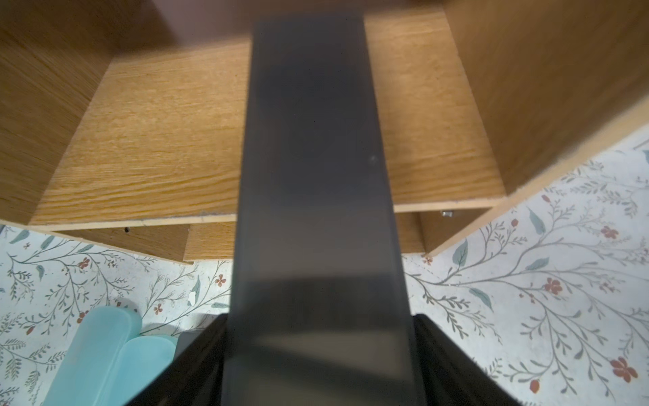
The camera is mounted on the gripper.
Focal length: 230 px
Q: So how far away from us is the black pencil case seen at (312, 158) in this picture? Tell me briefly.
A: About 112 mm from the camera.
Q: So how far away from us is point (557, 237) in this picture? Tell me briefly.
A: About 263 mm from the camera.
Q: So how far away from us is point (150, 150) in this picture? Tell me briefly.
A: About 169 mm from the camera.
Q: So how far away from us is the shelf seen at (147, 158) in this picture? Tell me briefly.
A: About 166 mm from the camera.
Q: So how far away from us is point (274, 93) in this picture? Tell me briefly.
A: About 131 mm from the camera.
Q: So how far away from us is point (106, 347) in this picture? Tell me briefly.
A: About 279 mm from the camera.
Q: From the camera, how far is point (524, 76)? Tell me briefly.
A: 102 mm, roughly.
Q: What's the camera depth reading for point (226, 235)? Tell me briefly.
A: About 305 mm.
